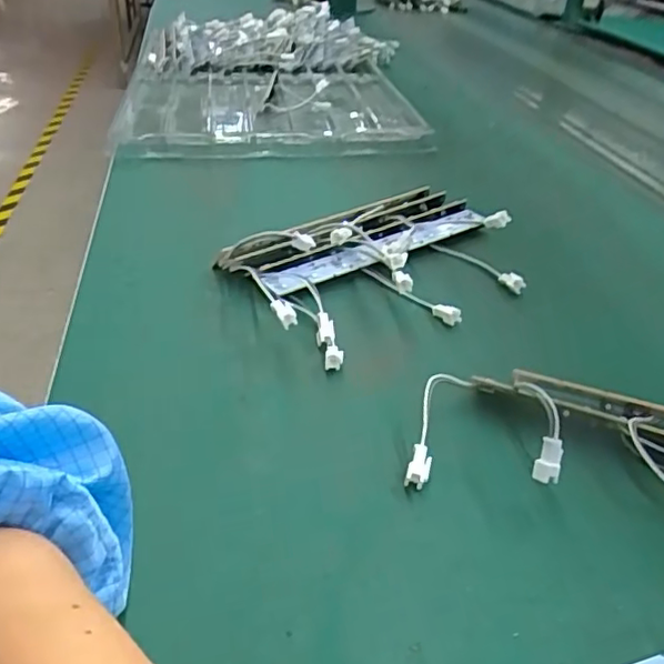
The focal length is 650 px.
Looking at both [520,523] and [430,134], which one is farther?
[430,134]

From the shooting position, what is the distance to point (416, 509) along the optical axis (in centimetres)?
28.6

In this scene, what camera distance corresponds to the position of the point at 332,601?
0.25 meters

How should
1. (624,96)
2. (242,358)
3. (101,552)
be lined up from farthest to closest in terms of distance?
(624,96) > (242,358) > (101,552)

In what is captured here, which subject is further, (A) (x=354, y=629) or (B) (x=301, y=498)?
(B) (x=301, y=498)

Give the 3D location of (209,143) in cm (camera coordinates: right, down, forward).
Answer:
(-11.6, -17.7, 61.2)

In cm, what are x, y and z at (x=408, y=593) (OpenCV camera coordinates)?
(2.9, 10.1, 25.1)

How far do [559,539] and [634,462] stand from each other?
2.57 inches

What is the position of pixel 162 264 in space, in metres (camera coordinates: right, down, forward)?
(-0.118, -0.047, 0.451)

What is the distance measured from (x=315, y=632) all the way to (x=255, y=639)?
2.2 centimetres

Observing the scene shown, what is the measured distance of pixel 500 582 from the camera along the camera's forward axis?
255 millimetres

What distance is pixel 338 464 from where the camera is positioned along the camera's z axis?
301mm

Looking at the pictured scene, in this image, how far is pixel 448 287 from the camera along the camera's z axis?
1.431ft

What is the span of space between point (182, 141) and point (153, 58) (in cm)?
34.2

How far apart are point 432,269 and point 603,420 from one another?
170 millimetres

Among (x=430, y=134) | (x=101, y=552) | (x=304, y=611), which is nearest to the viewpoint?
(x=101, y=552)

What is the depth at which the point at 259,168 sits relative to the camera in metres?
0.63

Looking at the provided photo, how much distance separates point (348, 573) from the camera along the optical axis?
257 mm

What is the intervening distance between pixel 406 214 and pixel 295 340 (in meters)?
0.17

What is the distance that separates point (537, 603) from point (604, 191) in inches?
17.93

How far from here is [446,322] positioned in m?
0.40

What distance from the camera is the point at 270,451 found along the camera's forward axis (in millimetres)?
308

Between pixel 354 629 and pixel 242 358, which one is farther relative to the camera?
pixel 242 358
